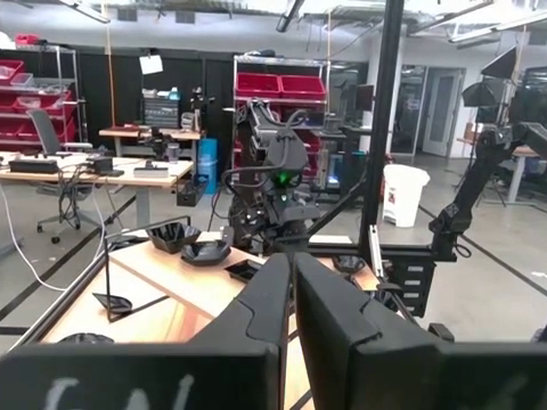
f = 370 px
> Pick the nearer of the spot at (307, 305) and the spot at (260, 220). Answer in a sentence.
Comparing how far the spot at (307, 305) and the spot at (260, 220) are from the camera, the nearer is the spot at (307, 305).
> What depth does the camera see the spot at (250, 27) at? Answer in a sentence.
The spot at (250, 27) lies at roughly 4.67 meters from the camera.
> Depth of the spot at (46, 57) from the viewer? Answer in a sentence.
The camera is separated from the spot at (46, 57) by 4.28 meters.
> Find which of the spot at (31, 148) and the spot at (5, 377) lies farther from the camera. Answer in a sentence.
As for the spot at (31, 148) and the spot at (5, 377), the farther away is the spot at (31, 148).
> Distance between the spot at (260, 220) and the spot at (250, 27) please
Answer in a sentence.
Between the spot at (260, 220) and the spot at (250, 27), the distance is 4.64 meters.
